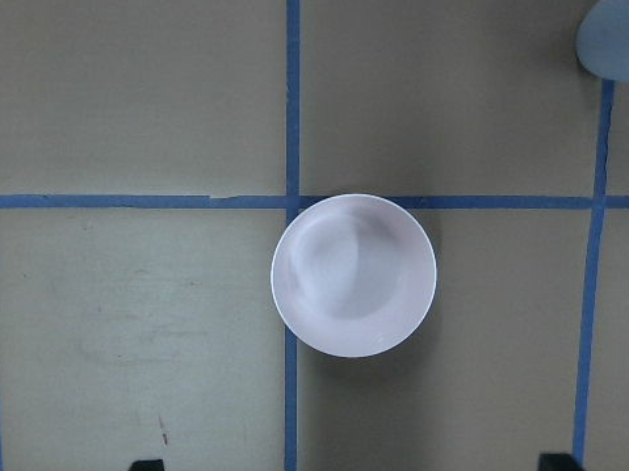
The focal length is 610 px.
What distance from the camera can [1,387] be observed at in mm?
475

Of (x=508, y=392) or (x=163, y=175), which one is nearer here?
(x=163, y=175)

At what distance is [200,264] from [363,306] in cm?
13.1

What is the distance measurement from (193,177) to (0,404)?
24.0cm

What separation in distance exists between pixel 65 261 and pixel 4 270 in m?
0.05

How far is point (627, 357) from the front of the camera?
49.7 cm

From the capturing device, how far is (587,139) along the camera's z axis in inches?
18.65

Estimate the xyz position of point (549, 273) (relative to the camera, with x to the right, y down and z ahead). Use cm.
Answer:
(18.6, 3.0, 48.5)

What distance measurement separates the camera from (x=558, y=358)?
49.4 centimetres

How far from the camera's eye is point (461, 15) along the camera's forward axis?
0.46 m

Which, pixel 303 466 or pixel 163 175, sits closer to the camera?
pixel 163 175

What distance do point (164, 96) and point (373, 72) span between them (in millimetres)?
157

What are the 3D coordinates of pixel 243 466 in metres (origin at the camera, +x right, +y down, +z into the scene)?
(-0.058, 0.189, 0.493)

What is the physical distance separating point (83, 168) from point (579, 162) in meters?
0.38

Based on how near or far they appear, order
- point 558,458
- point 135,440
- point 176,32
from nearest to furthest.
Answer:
1. point 558,458
2. point 176,32
3. point 135,440

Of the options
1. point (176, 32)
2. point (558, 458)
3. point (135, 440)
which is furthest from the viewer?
point (135, 440)

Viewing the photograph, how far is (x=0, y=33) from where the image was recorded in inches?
17.46

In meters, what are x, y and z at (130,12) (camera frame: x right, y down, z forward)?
(-0.134, -0.163, 0.446)

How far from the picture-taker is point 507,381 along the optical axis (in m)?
0.49

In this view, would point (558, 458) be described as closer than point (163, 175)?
Yes

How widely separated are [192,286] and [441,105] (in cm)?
23.6

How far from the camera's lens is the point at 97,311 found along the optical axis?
0.47 metres

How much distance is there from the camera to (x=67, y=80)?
0.45 meters
